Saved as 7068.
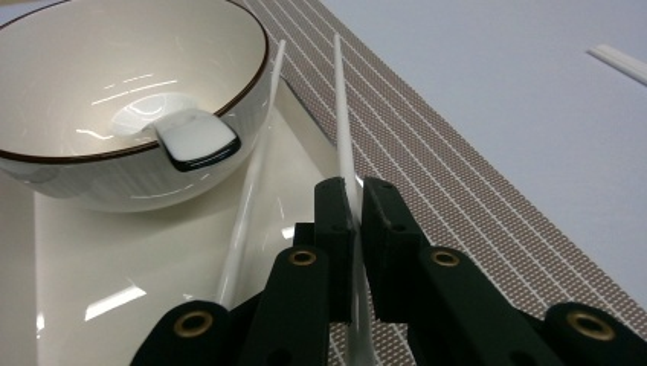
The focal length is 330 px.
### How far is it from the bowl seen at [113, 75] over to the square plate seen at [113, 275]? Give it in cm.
That's roughly 10.0 cm.

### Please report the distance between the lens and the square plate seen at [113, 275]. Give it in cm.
I'd say 14.1 cm.

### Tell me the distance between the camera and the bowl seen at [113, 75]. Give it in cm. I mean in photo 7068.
The bowl seen at [113, 75] sits about 16.8 cm away.

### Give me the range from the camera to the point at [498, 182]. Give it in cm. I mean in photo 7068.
The depth is 18.4 cm.

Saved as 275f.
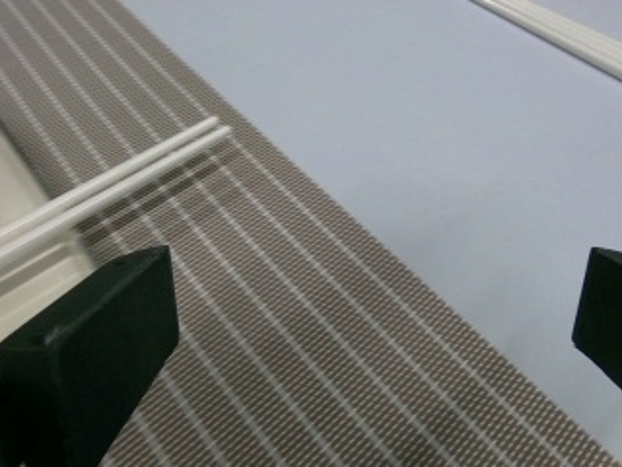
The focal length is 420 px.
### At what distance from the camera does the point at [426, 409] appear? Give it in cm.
I'd estimate 13.2 cm.

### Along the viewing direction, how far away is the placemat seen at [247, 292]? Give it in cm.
Looks like 15.6 cm.

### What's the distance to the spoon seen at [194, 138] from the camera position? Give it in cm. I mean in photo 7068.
Close to 8.4 cm.

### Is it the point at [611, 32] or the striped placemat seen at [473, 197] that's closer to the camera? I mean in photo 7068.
It looks like the striped placemat seen at [473, 197] is nearer.

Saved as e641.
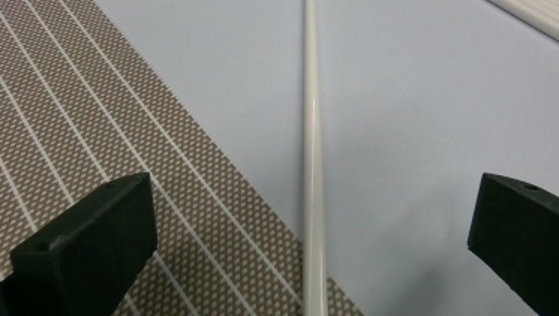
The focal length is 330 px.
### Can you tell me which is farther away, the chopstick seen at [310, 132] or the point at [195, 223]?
It would be the chopstick seen at [310, 132].

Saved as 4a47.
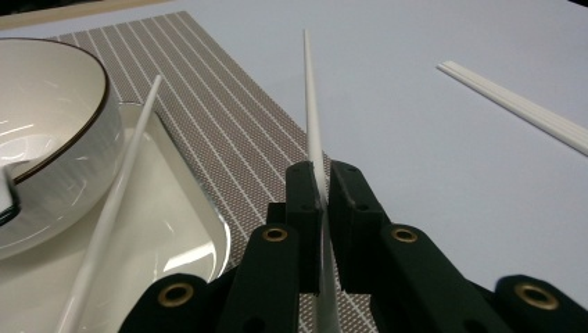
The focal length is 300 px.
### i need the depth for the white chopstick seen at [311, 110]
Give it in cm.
About 18.4 cm.

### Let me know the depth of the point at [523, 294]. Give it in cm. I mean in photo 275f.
Roughly 15.3 cm from the viewpoint.

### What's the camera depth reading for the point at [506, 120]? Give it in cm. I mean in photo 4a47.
Looks like 24.5 cm.

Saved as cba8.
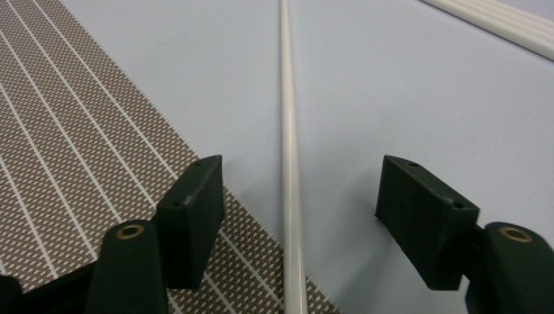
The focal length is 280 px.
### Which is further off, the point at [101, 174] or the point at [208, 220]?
The point at [101, 174] lies farther out.

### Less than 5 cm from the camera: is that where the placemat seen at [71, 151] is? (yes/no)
no

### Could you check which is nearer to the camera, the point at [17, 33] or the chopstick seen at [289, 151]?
Closer: the chopstick seen at [289, 151]

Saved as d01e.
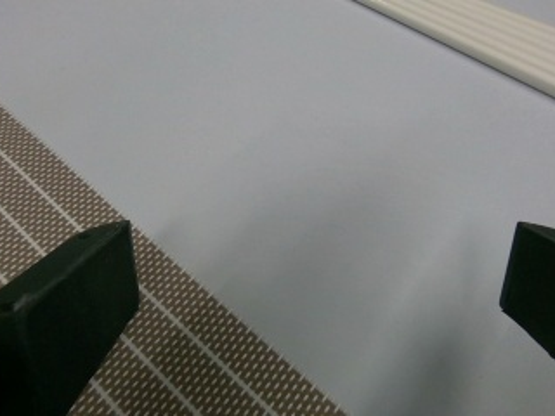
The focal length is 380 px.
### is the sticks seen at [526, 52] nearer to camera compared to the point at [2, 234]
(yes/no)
no

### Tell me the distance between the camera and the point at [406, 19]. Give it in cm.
Its depth is about 18.5 cm.

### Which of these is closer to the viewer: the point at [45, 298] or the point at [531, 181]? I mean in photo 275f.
Closer: the point at [45, 298]

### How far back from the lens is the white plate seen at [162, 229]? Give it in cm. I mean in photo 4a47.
Depth: 16.1 cm.

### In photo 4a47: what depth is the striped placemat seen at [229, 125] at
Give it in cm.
22.0 cm, roughly.

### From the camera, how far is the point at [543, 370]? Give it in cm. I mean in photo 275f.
That's 13.8 cm.

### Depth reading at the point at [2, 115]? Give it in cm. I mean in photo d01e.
Around 15.2 cm.

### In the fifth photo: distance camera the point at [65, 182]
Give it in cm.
11.5 cm, roughly.

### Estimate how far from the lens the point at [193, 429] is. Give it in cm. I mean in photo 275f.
Depth: 13.3 cm.

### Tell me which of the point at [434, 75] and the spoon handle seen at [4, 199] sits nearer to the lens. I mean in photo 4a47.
The spoon handle seen at [4, 199] is in front.

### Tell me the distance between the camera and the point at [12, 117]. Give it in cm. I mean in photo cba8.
13.4 cm or so.

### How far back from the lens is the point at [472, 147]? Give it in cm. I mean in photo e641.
Somewhere near 12.8 cm.

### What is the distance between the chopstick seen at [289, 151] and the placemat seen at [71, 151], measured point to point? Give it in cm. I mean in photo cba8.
Close to 9.5 cm.

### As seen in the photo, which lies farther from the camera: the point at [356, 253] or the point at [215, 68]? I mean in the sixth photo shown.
My answer is the point at [215, 68].

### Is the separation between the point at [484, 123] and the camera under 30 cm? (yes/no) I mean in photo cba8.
yes

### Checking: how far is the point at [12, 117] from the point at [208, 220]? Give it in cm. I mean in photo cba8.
Best guess: 12.6 cm.

